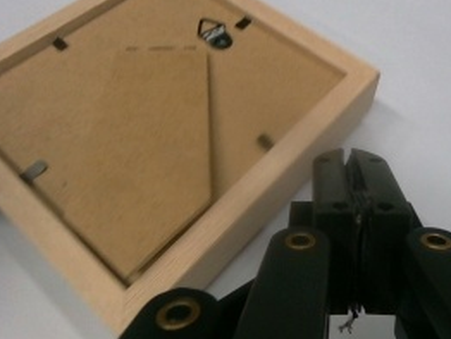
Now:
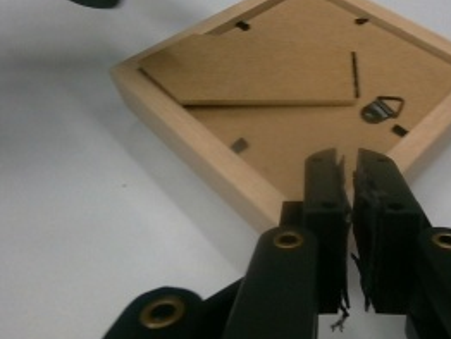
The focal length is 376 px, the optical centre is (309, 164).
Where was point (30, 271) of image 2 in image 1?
out of view
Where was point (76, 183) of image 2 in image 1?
out of view
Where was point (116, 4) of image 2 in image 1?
moved
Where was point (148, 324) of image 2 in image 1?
on the gripper
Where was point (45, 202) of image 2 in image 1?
out of view
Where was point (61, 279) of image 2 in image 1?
out of view
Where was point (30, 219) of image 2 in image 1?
out of view
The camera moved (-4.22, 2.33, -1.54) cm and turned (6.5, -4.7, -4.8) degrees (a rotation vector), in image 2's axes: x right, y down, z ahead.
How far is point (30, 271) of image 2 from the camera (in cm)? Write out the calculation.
Same point in image 1: out of view, so can't triangulate
Depth ≈ 13.6 cm
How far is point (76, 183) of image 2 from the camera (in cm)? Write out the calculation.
Same point in image 1: out of view, so can't triangulate
Depth ≈ 15.8 cm
